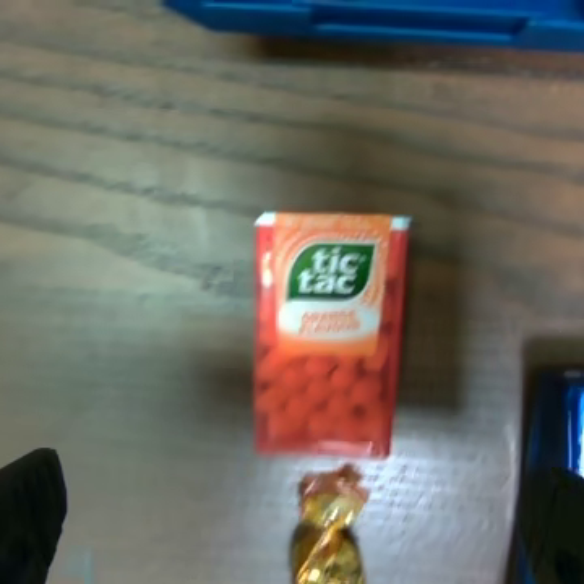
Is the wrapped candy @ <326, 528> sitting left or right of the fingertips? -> right
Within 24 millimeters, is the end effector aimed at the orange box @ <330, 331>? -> yes
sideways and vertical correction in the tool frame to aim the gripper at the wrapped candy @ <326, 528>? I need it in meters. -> right by 0.011 meters, then down by 0.054 meters
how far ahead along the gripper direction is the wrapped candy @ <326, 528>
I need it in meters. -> 0.036 meters
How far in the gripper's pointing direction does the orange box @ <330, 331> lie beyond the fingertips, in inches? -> 1.8 inches
